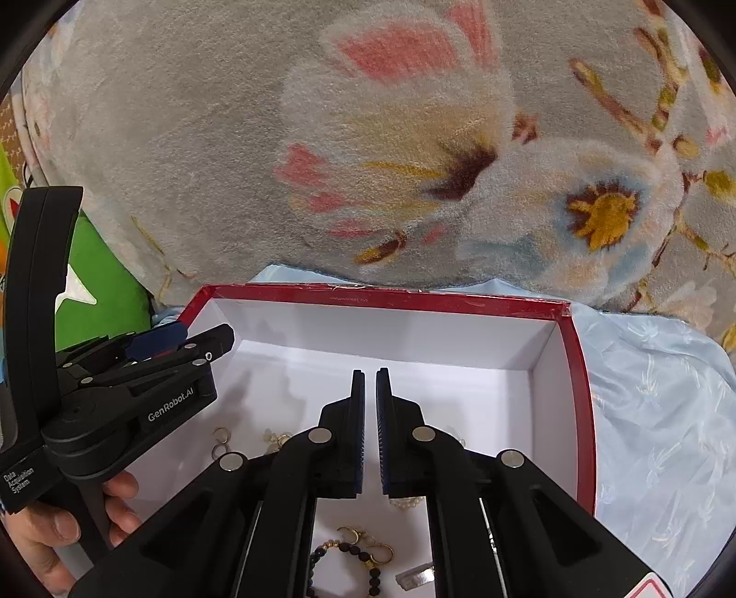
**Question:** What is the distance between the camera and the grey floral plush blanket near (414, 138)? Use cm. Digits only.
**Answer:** 15.9

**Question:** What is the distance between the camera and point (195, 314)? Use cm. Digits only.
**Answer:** 24.8

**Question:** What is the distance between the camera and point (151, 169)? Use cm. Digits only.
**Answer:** 19.8

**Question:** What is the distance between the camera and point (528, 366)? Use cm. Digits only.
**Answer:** 22.0

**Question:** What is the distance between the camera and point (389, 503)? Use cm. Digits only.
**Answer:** 17.6

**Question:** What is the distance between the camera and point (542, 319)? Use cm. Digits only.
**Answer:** 17.7

